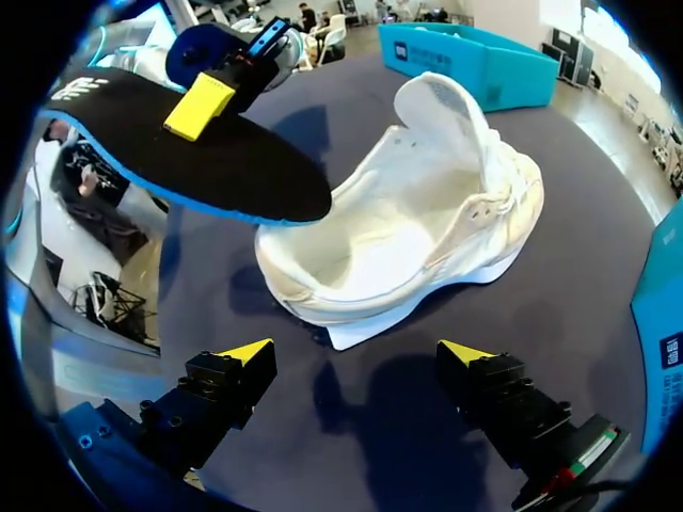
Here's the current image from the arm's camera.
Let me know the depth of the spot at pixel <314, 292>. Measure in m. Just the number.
0.113
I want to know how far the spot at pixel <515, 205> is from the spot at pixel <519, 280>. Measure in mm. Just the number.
87
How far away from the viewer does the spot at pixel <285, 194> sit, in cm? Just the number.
10.6
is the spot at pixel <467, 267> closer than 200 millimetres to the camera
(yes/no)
Yes
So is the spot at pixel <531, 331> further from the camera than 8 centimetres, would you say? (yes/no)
Yes
